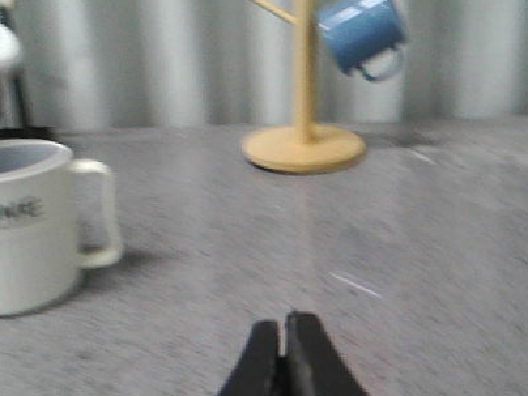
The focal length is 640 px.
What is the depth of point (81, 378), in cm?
35.4
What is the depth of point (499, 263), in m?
0.444
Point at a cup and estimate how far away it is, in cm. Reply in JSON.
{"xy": [1, 194], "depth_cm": 38.5}
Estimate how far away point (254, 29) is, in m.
0.805
